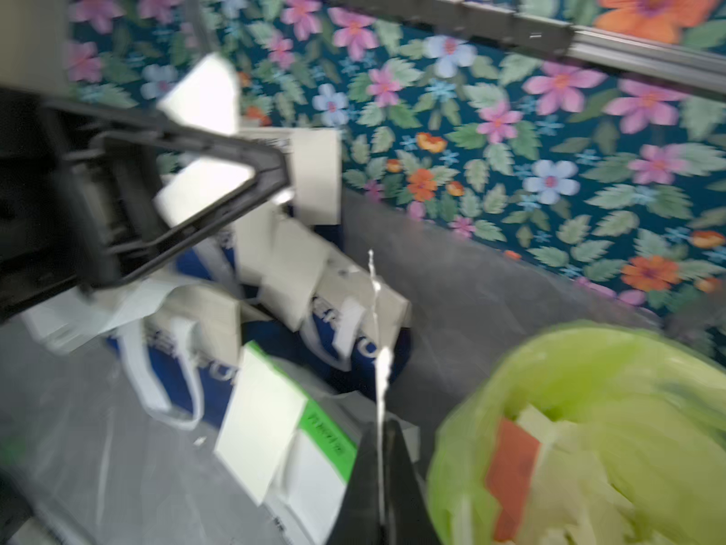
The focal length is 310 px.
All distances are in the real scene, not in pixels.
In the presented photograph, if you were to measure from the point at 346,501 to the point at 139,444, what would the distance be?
53.4 centimetres

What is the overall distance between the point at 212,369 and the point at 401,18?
599mm

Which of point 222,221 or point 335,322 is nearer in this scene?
point 222,221

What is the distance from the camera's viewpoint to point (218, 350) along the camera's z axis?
0.332 m

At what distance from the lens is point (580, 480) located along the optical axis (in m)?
0.296

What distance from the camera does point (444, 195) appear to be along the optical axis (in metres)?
0.708

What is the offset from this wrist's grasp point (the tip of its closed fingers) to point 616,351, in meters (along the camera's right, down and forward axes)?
(0.192, 0.008, 0.133)

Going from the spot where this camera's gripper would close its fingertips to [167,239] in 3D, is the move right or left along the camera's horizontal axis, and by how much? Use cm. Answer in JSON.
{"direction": "left", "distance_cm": 8.5}

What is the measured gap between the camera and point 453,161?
644 mm

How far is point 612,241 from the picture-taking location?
1.860 feet

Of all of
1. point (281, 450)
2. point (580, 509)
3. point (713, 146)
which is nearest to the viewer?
point (281, 450)

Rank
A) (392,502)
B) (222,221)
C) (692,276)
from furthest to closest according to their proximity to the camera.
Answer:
(692,276), (222,221), (392,502)

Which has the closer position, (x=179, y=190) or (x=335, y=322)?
(x=179, y=190)

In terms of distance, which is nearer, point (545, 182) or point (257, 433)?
point (257, 433)

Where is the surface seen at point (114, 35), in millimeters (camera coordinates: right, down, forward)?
(-499, -444, 620)

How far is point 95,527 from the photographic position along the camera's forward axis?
0.404 m

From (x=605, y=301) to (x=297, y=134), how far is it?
68.4cm

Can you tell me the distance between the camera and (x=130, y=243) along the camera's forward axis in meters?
0.127

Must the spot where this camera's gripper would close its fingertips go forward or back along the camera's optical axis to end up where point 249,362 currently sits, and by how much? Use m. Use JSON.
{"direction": "forward", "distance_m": 0.174}

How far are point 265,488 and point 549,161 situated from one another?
62.6 centimetres

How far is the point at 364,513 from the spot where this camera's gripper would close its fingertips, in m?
0.030

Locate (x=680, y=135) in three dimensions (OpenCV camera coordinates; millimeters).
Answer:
(464, -186, 423)

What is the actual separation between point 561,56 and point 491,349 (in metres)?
0.443

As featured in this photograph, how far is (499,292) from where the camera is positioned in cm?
63.6

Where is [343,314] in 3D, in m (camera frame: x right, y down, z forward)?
(-0.021, 0.044, 0.352)

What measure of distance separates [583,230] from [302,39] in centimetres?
68.8

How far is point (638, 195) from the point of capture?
1.631 ft
